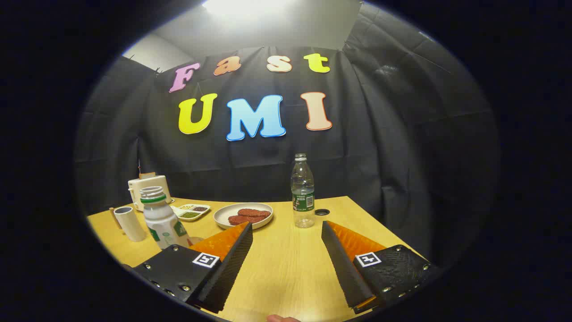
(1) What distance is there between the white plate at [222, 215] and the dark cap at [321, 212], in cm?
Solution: About 33.4 centimeters.
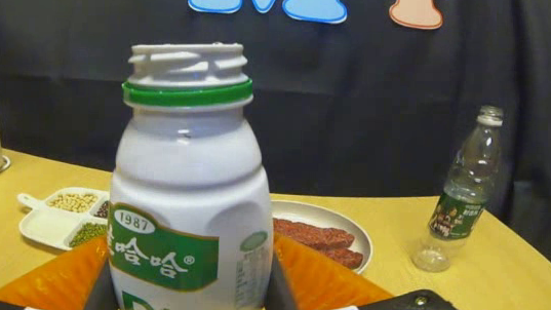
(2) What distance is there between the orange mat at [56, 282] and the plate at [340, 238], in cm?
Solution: About 35.9 centimeters.
